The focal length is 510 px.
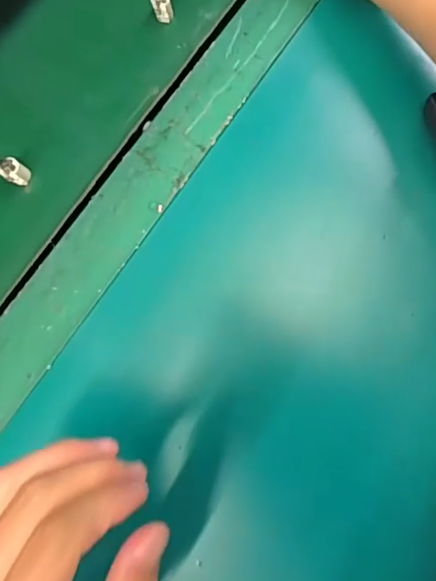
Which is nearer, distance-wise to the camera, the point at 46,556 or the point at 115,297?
the point at 46,556

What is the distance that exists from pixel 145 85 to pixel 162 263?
5.59 inches

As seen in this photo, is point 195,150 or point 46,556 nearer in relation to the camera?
point 46,556

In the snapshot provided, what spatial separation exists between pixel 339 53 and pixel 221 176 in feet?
0.439

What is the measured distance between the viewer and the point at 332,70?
1.197 feet

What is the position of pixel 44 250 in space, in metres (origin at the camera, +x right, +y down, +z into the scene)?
(-0.121, -0.030, 0.372)

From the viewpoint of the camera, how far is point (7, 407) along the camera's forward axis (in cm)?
36.5

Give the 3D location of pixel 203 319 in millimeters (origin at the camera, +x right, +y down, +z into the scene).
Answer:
(-9, 18, 368)

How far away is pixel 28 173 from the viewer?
37.6 cm

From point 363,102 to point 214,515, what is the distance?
299 millimetres

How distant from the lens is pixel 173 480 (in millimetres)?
353

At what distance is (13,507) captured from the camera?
224mm

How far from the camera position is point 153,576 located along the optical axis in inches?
8.89

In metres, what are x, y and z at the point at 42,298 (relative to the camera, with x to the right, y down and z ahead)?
(-0.119, 0.003, 0.369)

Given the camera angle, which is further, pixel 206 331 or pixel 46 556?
pixel 206 331

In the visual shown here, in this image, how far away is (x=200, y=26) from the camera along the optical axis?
15.15 inches

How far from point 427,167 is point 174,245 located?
0.625 feet

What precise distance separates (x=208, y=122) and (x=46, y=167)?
0.415ft

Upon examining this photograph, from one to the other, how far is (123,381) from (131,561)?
0.147 metres

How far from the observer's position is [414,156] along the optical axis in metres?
0.353

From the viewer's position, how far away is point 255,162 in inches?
14.51
